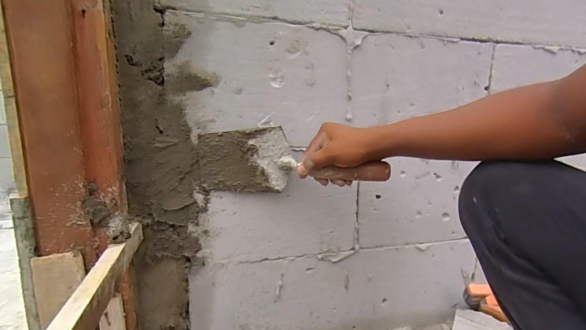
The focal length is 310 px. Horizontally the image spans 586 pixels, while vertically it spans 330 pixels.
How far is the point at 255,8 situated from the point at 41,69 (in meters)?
0.297

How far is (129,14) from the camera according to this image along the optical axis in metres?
0.435

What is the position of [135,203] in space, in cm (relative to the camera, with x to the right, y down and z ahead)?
(-24.7, 6.0, 48.2)

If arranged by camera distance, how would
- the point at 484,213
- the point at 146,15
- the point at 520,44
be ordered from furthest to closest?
the point at 520,44 → the point at 146,15 → the point at 484,213

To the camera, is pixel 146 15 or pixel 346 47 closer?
pixel 146 15

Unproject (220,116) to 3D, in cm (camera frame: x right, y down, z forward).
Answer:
(-11.6, -7.7, 48.7)

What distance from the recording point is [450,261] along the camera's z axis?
669mm

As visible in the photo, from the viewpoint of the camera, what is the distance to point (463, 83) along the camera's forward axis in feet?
1.974

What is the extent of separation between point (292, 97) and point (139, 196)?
0.959ft

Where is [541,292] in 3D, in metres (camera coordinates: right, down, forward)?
(0.255, 0.131, 0.315)

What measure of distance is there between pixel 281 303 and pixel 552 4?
2.681ft

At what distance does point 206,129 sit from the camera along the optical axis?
48.5cm

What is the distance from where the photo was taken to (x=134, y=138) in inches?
18.33

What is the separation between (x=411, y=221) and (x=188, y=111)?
18.52 inches

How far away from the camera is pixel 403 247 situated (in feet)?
2.057

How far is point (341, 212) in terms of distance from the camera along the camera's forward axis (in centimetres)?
57.3

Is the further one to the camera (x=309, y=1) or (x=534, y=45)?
(x=534, y=45)

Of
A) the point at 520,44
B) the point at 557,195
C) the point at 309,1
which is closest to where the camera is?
the point at 557,195

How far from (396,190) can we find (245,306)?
1.172ft

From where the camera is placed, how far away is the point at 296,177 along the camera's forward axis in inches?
21.09

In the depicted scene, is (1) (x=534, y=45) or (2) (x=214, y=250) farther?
(1) (x=534, y=45)

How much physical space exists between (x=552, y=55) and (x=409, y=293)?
584mm

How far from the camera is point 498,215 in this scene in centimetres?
34.0
